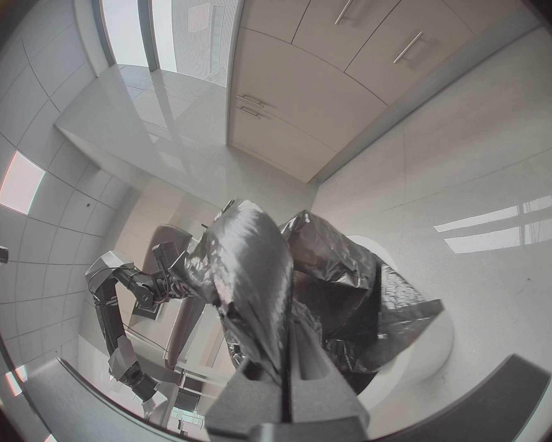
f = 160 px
Query: At what distance from the camera does the point at (396, 245) appear? Tell me briefly.
Result: 36.8 cm, roughly.
Query: Is the point at (359, 228) nearer than 40 cm to the camera or not? Return a boolean.
Result: false
Query: Range to the point at (200, 357)? Tell me briefly.
Result: Around 40.7 cm.
Query: Estimate the camera's range to the point at (403, 108). Tell me briefly.
Result: Roughly 50.2 cm from the viewpoint.
Query: Give the depth of the point at (260, 162) relative to the camera. Tell me briefly.
Result: The point at (260, 162) sits about 117.0 cm away.
Query: Work out which of the point at (146, 219) and the point at (276, 176) is closer to the camera. Tell me briefly.
Result: The point at (276, 176), by the look of it.
